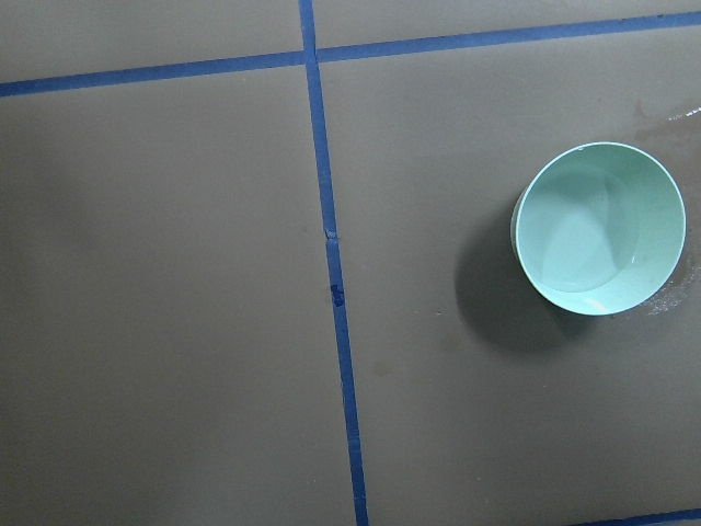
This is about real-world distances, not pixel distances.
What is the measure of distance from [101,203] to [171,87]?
0.101 metres

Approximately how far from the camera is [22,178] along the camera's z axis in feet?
1.234

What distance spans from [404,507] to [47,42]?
1.457 feet

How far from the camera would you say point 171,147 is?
378 mm

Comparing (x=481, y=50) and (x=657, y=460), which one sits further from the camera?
(x=657, y=460)

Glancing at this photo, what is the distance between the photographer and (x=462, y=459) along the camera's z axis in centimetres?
40.5

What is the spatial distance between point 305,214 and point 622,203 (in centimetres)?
23.8

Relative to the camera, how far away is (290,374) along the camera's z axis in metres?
0.395

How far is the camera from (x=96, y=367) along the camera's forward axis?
39.0 centimetres

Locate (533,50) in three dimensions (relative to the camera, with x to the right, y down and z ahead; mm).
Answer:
(136, -160, 380)

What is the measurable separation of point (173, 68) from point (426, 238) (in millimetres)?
225

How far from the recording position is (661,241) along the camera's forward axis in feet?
1.194

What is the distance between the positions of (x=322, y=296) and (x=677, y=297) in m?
0.278

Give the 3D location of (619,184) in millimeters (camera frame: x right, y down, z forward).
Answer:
(200, -61, 379)

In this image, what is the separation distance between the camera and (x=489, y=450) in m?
0.405

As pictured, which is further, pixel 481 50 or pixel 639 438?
pixel 639 438

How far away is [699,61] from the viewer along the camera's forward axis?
1.257 feet

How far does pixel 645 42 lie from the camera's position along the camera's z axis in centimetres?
38.1

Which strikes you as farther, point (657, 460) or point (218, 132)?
point (657, 460)

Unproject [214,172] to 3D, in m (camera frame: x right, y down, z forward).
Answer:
(-0.102, -0.070, 0.380)

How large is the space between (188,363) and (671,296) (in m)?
0.380
